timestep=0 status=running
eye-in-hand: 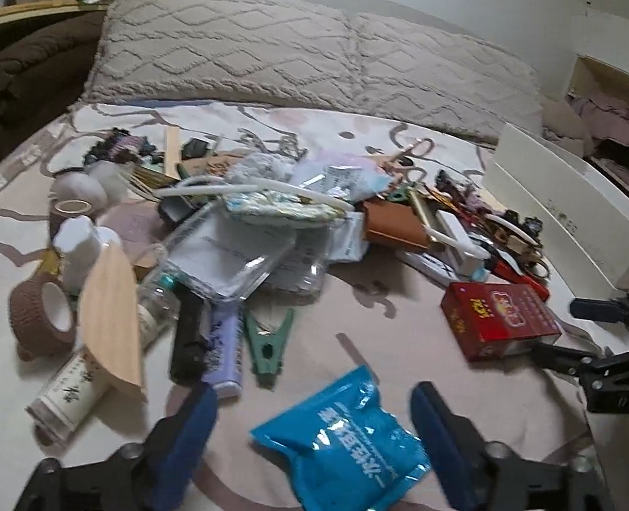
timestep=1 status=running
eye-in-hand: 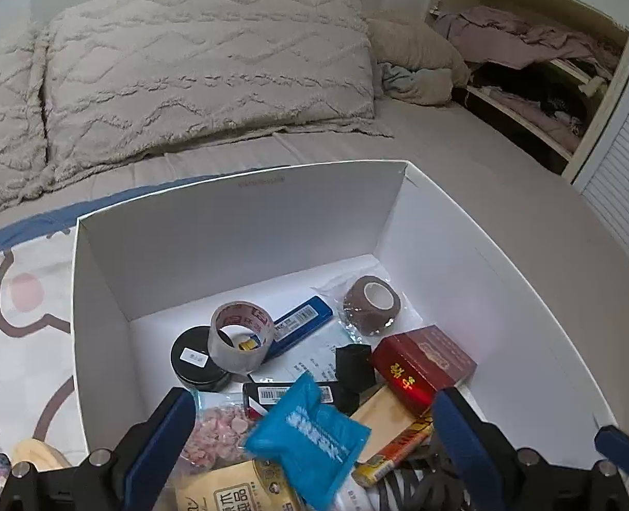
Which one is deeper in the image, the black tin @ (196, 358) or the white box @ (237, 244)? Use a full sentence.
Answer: For the white box @ (237, 244) versus the black tin @ (196, 358), the deeper object is the white box.
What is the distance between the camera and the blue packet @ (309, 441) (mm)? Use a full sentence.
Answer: The blue packet @ (309, 441) appears at a camera distance of 161 millimetres.
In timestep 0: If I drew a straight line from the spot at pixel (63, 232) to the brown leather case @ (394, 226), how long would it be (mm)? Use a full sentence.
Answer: The vector from the spot at pixel (63, 232) to the brown leather case @ (394, 226) has a length of 221 millimetres.
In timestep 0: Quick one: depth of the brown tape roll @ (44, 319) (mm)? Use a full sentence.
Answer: In camera coordinates, the brown tape roll @ (44, 319) has a depth of 111 millimetres.
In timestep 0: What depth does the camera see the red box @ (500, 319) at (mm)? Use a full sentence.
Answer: The red box @ (500, 319) is at a depth of 187 millimetres.
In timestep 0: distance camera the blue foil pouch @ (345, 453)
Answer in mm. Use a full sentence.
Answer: The blue foil pouch @ (345, 453) has a depth from the camera of 115 millimetres.
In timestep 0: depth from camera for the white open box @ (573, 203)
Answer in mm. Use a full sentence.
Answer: From where the picture was taken, the white open box @ (573, 203) is about 295 millimetres away.
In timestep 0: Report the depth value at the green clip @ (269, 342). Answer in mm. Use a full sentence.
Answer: Along the camera's viewing axis, the green clip @ (269, 342) is 166 millimetres out.
